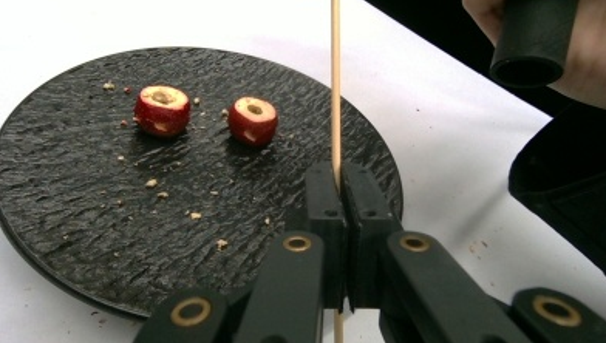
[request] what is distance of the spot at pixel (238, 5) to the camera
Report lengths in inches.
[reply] around 15.6 inches
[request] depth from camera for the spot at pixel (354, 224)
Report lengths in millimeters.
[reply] around 78 millimeters
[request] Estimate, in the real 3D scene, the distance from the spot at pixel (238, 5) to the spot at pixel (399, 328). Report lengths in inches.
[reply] around 16.1 inches
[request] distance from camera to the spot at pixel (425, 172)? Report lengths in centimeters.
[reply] around 25.8 centimeters
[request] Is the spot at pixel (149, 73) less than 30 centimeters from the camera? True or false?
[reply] true
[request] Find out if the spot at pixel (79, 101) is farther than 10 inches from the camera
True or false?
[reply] false
